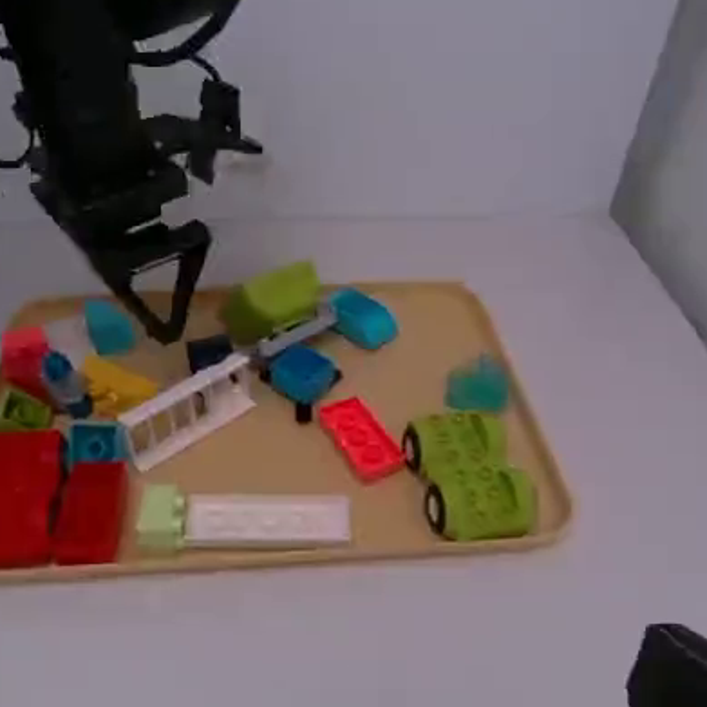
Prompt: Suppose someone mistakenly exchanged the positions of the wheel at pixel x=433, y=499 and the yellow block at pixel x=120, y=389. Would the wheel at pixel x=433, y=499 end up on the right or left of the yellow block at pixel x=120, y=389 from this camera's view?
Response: Left

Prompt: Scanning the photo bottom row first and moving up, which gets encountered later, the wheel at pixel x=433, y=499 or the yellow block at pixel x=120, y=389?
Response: The yellow block

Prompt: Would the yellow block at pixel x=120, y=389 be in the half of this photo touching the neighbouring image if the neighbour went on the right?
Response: No

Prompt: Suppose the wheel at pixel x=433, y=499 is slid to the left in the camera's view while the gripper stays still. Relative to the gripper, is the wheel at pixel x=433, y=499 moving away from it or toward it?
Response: Toward it

